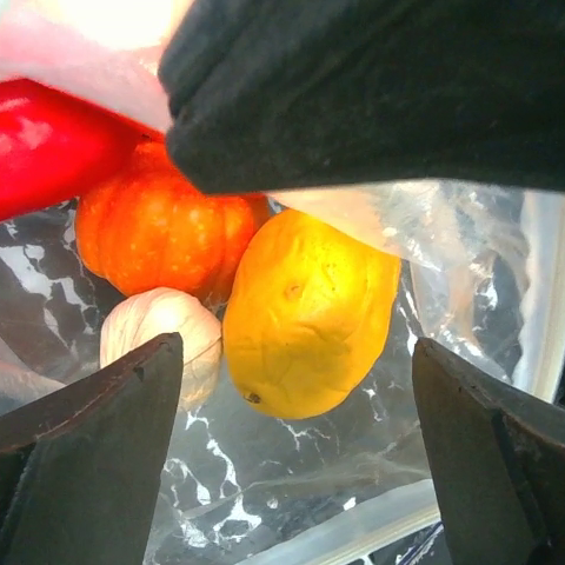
If the white garlic bulb @ column 160, row 311 tows the yellow fruit @ column 306, row 320 behind it, which way is the pair heading in the image, left or right?

Left

If this image were displayed normally, would the white garlic bulb @ column 160, row 311 show up on the right or left half?

Left

